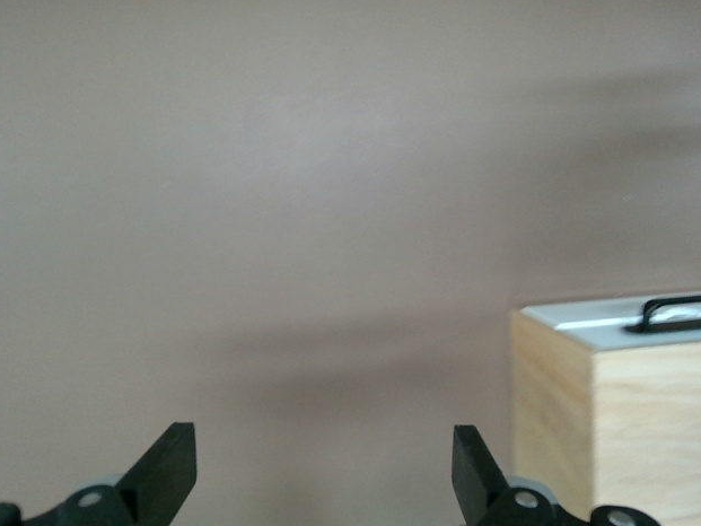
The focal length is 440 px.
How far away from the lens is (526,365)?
57.2cm

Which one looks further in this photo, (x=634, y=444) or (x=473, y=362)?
(x=473, y=362)

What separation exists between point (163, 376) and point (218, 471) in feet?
0.513

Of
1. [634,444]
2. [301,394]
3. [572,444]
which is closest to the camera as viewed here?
[634,444]

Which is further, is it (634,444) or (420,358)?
(420,358)

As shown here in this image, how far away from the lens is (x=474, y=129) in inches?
23.29

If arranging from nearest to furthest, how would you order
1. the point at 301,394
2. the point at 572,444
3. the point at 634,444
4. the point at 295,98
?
the point at 634,444 < the point at 572,444 < the point at 295,98 < the point at 301,394

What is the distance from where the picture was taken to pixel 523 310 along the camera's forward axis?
59.9 centimetres

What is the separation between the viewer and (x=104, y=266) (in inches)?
22.64

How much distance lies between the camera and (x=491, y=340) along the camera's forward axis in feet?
2.038

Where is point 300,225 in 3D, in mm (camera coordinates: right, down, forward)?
(-67, -50, 588)

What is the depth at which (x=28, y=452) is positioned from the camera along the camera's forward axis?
591mm

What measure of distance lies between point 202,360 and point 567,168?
56.9cm

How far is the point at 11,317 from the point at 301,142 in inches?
17.54

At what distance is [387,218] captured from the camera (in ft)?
1.954

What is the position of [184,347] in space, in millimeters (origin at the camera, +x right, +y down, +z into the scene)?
(-225, 114, 591)

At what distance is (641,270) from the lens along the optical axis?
2.068ft

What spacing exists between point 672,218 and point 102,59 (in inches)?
31.70

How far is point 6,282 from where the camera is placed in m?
0.567

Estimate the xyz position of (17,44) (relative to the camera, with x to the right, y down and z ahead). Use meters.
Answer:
(-0.411, -0.270, 0.544)

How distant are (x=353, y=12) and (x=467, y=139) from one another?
0.723 feet

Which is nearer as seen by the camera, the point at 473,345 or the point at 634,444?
the point at 634,444

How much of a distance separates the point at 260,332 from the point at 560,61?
0.549 metres
